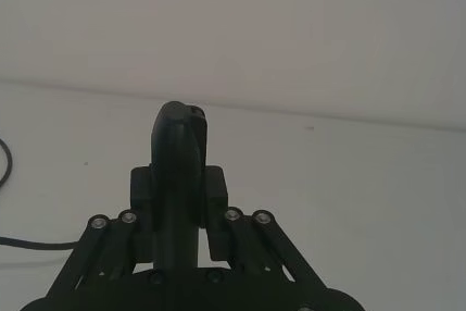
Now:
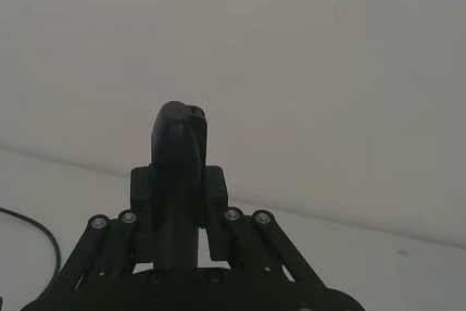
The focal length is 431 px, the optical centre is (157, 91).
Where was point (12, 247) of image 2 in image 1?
out of view
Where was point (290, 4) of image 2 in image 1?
out of view
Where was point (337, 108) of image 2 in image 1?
[257, 11]
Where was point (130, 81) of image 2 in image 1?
out of view
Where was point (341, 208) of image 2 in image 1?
[263, 101]
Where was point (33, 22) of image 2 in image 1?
out of view
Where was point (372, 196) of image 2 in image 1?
[288, 88]
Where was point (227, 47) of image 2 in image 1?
out of view
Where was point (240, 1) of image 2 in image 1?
out of view
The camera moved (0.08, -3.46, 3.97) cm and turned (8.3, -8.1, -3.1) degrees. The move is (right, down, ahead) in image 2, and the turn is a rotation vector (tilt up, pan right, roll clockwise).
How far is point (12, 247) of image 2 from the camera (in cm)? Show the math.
Match in image 1: out of view, so can't triangulate
Estimated depth ≈ 45.4 cm
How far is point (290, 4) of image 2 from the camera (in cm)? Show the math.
Match in image 1: out of view, so can't triangulate
Estimated depth ≈ 48.3 cm
